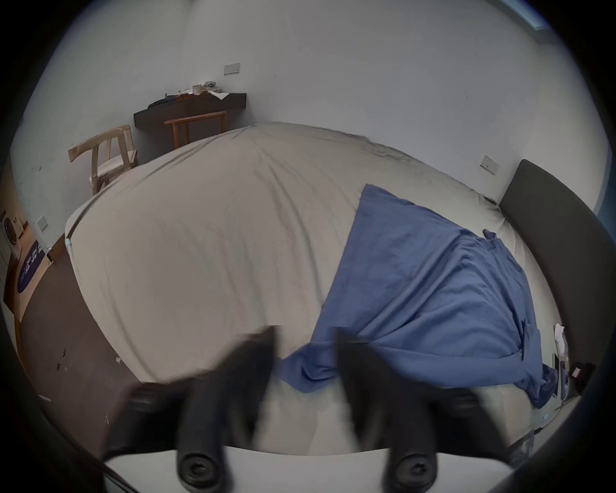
distance between the spot at (215, 276) and the shirt at (434, 292) ... 299 millimeters
depth reading for the shirt at (434, 292) ... 207 millimeters
farther from viewpoint the spot at (211, 198) vs the spot at (387, 127) ... The spot at (387, 127)
farther from camera (the spot at (316, 148) vs the spot at (215, 276)) ... The spot at (316, 148)
the spot at (176, 205) compared to the spot at (371, 129), nearer ... The spot at (176, 205)
the spot at (289, 343) depth (from camera) ... 181 millimeters
the spot at (371, 129) / the spot at (316, 148) distance ... 683 millimeters
